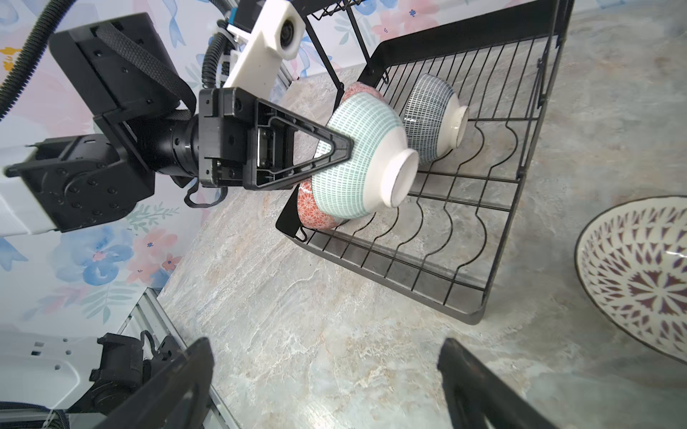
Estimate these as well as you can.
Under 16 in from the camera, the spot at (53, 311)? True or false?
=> false
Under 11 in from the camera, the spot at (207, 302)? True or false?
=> false
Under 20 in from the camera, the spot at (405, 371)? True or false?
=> true
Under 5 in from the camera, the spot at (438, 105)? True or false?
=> false
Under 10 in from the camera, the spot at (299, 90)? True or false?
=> false
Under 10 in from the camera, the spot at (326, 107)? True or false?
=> false
